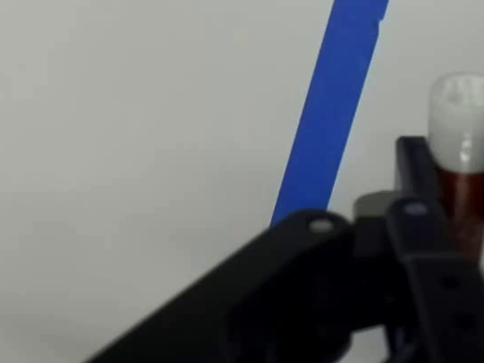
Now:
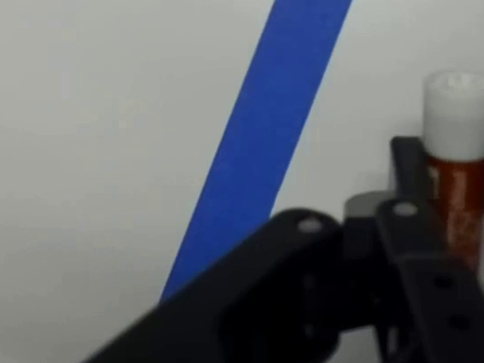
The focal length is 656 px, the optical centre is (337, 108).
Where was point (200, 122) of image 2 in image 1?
[249, 221]
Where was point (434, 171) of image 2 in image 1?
moved
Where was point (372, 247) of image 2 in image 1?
on the gripper
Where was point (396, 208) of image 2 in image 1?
on the gripper
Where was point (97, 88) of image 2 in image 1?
[179, 200]
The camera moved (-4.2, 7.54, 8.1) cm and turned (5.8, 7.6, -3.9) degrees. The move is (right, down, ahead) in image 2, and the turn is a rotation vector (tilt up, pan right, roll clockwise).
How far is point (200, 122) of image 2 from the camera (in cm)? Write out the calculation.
In image 1: (249, 221)
Lens distortion: small
Without the rotation = (249, 221) rotated by (-5.8, -7.6, 3.9) degrees = (145, 285)
Disparity in y = 285 - 122 = 163 px
Pixels from centre = 285 - 108 = 177 px
Depth = (focal length · move down - pixels from centre · move ahead) / disparity = (656 · 7.54 - 177 · 8.1) / 163 = (4946.24 - 1433.7) / 163 = 3512.54 / 163 = 21.5 cm
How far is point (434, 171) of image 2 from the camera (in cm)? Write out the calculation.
In image 1: it moved, so can't triangulate
Estimated depth ≈ 16.2 cm
